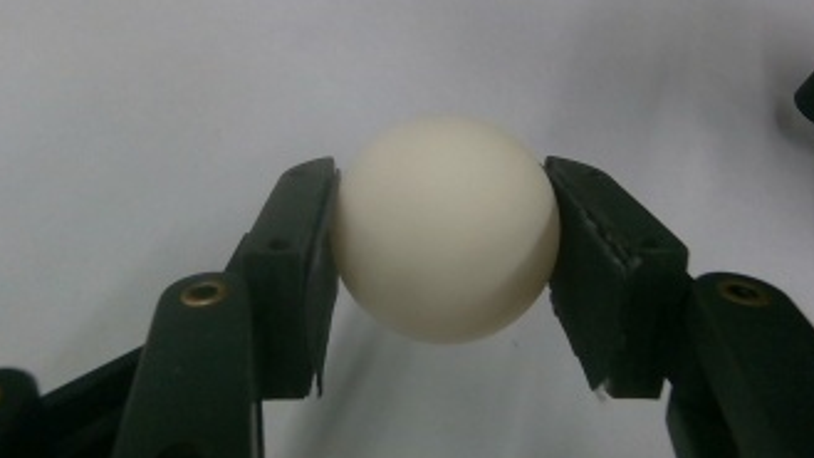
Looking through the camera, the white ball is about 7.1 cm away.
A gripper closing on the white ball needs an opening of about 3.2 cm.
